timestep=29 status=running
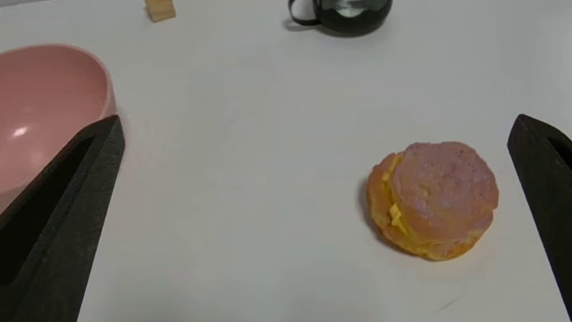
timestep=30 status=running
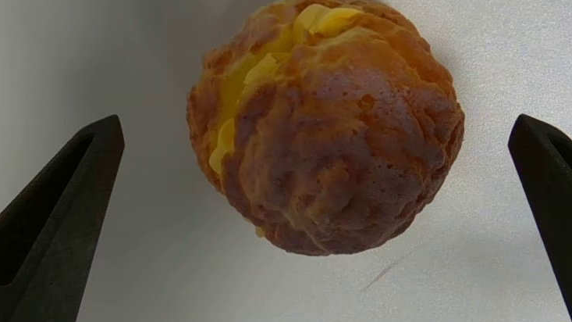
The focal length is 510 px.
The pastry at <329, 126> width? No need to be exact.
7 centimeters.
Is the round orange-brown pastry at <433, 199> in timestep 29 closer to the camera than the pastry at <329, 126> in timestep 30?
No.
